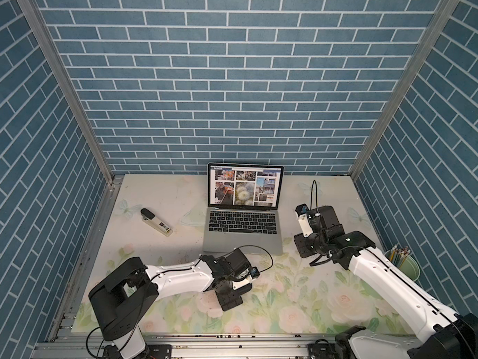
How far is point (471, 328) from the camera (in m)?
0.40
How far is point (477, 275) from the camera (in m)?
0.67
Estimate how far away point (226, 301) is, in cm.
76.6
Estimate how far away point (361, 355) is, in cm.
62.2
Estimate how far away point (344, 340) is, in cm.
66.3
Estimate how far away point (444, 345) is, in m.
0.39
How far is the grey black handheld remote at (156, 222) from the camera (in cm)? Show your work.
Edges: (139, 211), (172, 232)
Actual size ≈ 15.9 cm
Size in pixels = √((172 - 139)² + (232 - 211)²) = 39 px
Focal length ≈ 260 px
Distance = focal length · actual size / size in pixels = 260 · 15.9 / 39 = 106.0 cm
